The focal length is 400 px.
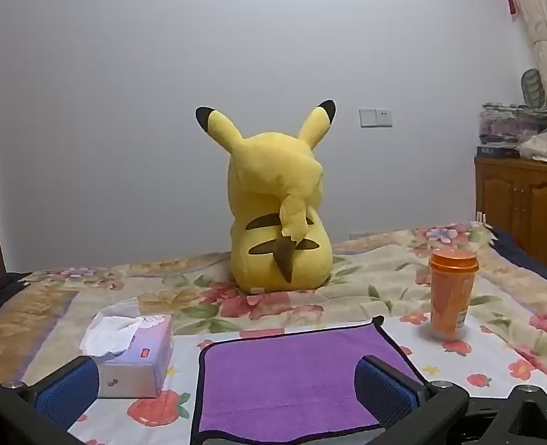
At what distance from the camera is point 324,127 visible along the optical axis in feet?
3.27

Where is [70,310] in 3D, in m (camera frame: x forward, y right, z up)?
(0.779, -0.445, -0.187)

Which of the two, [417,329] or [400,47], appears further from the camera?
[400,47]

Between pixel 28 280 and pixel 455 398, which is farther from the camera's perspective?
pixel 28 280

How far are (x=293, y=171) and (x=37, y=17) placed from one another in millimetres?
1702

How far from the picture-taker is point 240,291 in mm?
904

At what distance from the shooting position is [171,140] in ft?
5.85

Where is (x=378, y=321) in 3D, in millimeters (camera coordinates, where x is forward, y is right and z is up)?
(655, 183, -166)

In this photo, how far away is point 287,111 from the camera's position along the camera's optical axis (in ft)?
6.03

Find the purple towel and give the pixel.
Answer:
(279,378)

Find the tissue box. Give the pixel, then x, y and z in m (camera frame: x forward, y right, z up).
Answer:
(132, 356), at (0.460, -0.176, -0.168)

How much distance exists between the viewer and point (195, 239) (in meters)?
1.88

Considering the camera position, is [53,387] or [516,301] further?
[516,301]

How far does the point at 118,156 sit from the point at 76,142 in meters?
0.23

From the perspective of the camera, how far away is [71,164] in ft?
5.67

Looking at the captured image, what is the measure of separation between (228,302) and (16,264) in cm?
157.5

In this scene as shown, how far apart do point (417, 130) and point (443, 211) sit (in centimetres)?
45.0

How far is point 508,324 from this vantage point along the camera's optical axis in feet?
2.04

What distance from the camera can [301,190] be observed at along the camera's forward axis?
831mm
